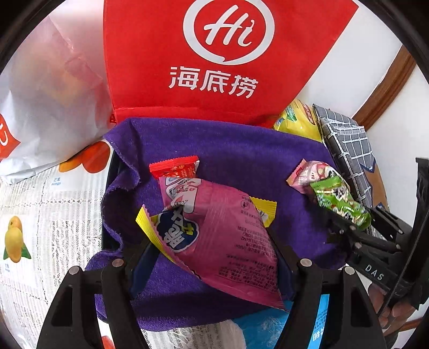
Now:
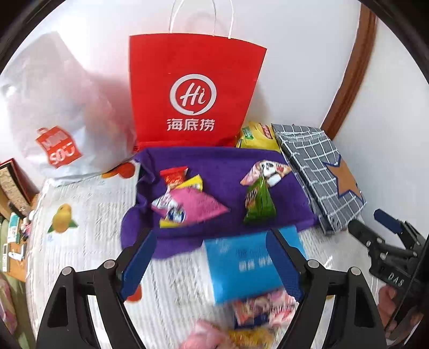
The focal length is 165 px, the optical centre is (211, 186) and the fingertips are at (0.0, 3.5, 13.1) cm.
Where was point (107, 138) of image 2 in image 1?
[57, 106]
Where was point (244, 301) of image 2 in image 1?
out of view
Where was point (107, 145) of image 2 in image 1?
[56, 119]
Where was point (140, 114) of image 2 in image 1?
[118, 54]
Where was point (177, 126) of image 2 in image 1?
[188, 81]
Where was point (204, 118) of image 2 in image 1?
[242, 74]
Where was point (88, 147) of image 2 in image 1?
[26, 127]
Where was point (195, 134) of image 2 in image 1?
[218, 101]
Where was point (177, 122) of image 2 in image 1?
[190, 74]
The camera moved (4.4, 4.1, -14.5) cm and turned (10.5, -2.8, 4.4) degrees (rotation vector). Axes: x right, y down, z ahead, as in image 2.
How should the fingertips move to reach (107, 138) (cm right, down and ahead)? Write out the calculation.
Same point in image 1: (57, 106)
Lens distortion: too large to triangulate
Depth by eye ≈ 26.0 cm
Right of the camera ≈ -19.6 cm
Down from the camera ≈ -9.0 cm
Offset = (right, down, depth) - fingertips = (-19.6, -9.0, 26.0) - (0.0, 3.5, 13.1) = (-19.6, -12.5, 12.9) cm
Between the fingers? no
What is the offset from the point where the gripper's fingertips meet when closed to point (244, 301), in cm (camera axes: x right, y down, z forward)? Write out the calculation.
Same point in image 1: out of view, so can't triangulate
Depth by eye ≈ 18.0 cm
Right of the camera ≈ 4.5 cm
Down from the camera ≈ 15.5 cm
Offset = (right, down, depth) - fingertips = (4.5, 15.5, 18.0) - (0.0, 3.5, 13.1) = (4.5, 12.0, 4.9) cm
Between the fingers? no
